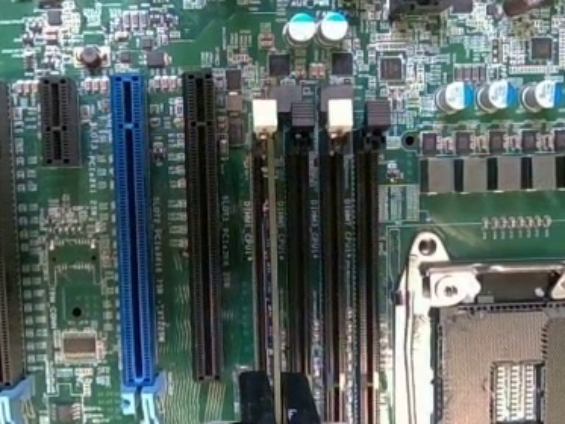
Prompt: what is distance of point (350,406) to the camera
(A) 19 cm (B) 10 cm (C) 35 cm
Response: (A)

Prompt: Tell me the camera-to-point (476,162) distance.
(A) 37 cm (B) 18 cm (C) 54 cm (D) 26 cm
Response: (B)

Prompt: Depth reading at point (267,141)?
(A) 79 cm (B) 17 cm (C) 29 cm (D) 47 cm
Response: (B)

